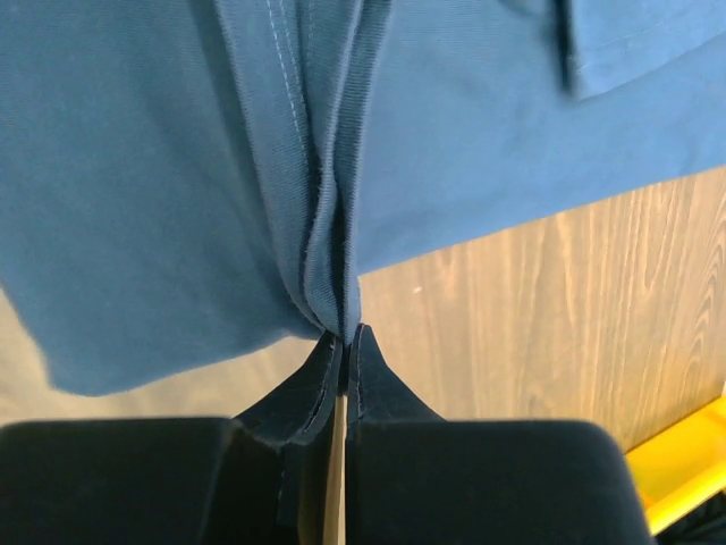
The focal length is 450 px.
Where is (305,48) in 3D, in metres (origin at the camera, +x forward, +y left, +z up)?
(0.145, 0.019, 0.074)

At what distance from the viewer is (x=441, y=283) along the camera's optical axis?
240mm

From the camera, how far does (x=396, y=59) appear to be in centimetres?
17.7

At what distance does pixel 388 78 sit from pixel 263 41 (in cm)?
5.7

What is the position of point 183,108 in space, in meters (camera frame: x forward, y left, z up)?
(0.151, 0.062, 0.057)

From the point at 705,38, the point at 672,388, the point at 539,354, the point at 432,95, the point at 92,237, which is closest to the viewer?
the point at 92,237

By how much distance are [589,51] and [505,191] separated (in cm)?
7.1

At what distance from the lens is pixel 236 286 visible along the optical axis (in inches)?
7.12

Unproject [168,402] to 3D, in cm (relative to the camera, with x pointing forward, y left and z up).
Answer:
(20.1, 8.9, -5.7)

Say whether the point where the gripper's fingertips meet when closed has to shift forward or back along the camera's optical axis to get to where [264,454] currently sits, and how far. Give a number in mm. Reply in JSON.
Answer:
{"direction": "back", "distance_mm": 106}

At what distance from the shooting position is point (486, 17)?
0.605ft

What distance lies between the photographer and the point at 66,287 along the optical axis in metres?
0.159

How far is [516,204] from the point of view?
23.5 centimetres

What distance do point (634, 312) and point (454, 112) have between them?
22.6 cm

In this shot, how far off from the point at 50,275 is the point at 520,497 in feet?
0.573

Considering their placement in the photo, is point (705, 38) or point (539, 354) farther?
point (539, 354)

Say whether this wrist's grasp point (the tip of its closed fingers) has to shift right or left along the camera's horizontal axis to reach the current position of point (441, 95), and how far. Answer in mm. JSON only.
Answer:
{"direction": "right", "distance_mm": 38}

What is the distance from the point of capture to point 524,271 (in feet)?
0.865

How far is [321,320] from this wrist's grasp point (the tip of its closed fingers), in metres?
0.017

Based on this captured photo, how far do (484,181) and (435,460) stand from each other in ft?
0.660

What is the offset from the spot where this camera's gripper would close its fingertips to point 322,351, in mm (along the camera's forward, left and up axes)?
(-33, 6, 0)

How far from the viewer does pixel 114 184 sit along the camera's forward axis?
0.153 m

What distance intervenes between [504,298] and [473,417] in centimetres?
8.5

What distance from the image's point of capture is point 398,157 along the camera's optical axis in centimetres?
19.4

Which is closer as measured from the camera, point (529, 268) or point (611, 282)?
point (529, 268)

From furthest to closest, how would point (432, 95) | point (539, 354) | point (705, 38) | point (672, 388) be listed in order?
point (672, 388) > point (539, 354) > point (705, 38) > point (432, 95)

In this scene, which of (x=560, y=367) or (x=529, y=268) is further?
(x=560, y=367)
